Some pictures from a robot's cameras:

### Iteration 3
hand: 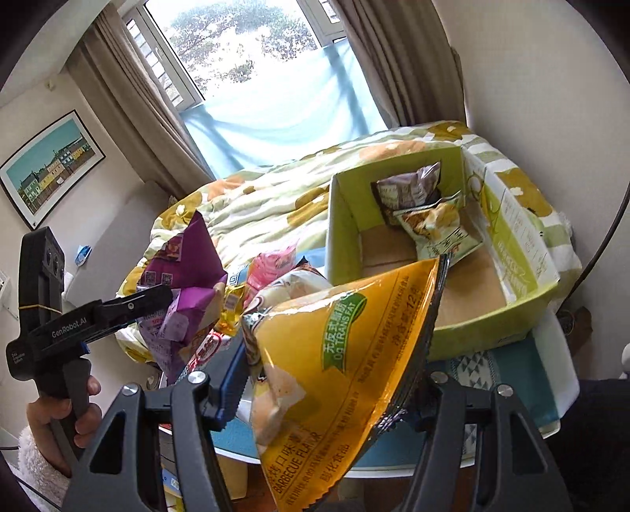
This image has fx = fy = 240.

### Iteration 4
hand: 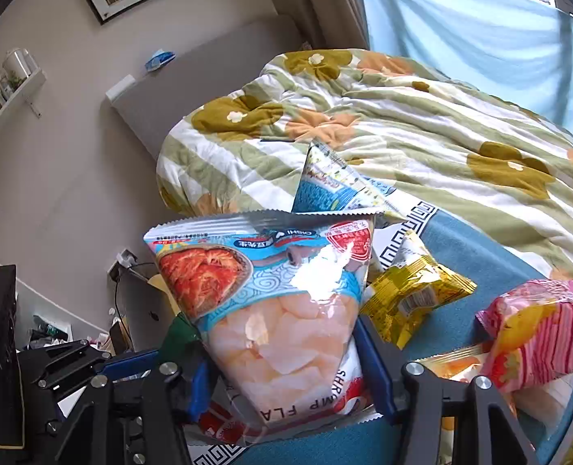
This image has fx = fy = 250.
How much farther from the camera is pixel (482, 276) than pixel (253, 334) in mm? 114 millimeters.
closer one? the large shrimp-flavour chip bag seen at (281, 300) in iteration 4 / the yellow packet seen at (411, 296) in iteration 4 The large shrimp-flavour chip bag.
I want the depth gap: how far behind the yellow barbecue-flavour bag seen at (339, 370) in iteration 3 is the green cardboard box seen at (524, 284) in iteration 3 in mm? 143 millimeters.
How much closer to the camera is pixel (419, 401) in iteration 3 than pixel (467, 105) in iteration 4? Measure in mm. 523 millimeters.
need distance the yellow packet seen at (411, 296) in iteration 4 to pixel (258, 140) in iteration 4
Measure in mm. 713 millimeters.
